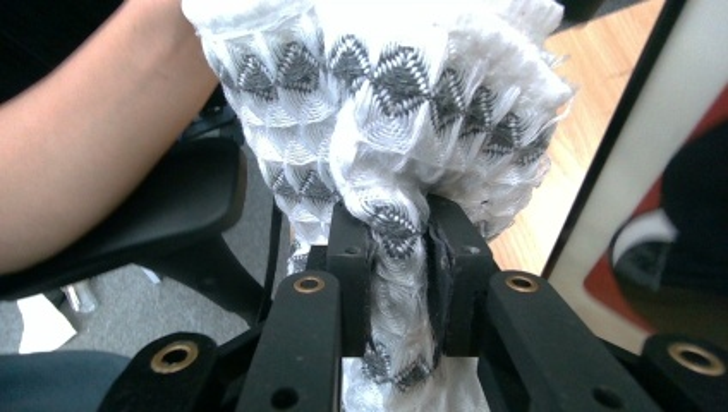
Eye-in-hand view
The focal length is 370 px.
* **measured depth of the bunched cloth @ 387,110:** 75 millimeters
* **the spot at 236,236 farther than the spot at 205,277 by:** 860 millimeters
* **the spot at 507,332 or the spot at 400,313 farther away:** the spot at 400,313
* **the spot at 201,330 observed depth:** 1078 millimeters
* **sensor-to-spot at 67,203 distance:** 245 millimeters
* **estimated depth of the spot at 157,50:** 210 millimeters
